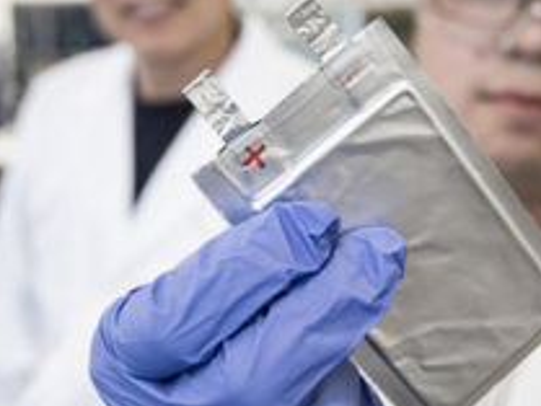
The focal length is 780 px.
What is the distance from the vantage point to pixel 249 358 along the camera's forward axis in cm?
32

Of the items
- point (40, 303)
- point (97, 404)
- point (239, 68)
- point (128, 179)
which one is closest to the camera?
point (97, 404)

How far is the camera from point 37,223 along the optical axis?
2.83 ft

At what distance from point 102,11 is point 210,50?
6.7 inches

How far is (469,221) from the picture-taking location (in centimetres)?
29

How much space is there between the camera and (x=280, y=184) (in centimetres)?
27

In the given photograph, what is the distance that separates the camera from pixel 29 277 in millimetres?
919

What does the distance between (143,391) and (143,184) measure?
1.18ft

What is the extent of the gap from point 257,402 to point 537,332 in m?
0.11

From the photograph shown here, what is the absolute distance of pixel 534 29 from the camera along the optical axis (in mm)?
539

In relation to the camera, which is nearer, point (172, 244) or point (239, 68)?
point (172, 244)

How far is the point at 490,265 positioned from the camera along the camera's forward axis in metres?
0.30

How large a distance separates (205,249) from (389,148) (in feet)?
0.30

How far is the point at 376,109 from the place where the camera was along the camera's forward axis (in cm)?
26

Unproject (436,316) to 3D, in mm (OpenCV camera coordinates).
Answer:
(65, 44, 308)

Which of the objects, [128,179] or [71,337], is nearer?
[71,337]

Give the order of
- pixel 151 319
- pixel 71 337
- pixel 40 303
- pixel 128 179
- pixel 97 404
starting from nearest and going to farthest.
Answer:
pixel 151 319, pixel 97 404, pixel 71 337, pixel 128 179, pixel 40 303

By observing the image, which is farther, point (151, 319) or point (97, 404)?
point (97, 404)

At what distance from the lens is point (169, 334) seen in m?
0.32

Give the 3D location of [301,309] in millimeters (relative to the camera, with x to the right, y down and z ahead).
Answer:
(13, 41, 311)

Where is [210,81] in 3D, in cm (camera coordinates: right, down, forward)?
(-2, -4, 28)

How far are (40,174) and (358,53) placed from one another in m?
0.66

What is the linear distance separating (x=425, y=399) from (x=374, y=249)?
66mm
